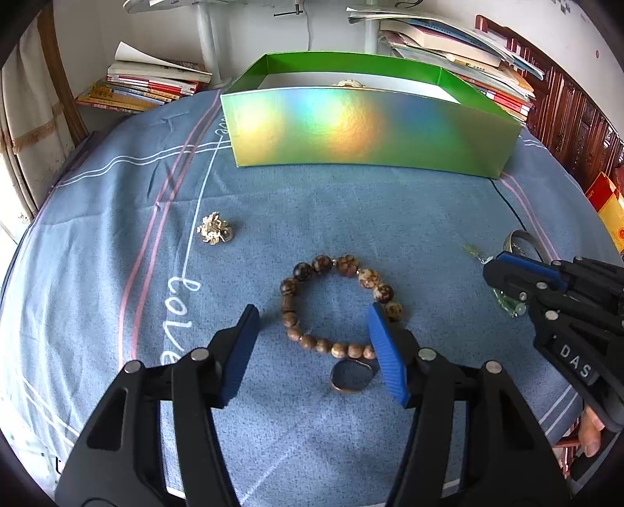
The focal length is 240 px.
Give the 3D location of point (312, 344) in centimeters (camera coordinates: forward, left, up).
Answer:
(11.5, 0.0, -4.9)

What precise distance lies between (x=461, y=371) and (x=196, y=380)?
9.1 centimetres

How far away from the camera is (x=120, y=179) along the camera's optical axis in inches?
8.15

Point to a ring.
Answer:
[351, 376]

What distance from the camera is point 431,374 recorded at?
64 millimetres

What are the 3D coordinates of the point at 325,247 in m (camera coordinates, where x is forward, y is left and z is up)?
(0.153, -0.009, 0.000)

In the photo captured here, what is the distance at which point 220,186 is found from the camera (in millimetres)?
192

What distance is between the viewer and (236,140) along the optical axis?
17.9cm

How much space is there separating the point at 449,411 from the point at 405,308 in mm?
83

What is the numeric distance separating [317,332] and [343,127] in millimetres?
149

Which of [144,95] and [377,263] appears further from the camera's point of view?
[144,95]

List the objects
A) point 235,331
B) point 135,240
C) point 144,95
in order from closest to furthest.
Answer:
point 235,331
point 135,240
point 144,95

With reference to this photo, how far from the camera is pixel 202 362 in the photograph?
0.069m

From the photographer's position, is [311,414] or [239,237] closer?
[311,414]

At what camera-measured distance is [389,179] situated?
19.2cm

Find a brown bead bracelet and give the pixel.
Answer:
(335, 308)

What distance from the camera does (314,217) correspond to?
169 millimetres

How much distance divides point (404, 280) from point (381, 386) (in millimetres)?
65

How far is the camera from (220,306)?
130 millimetres
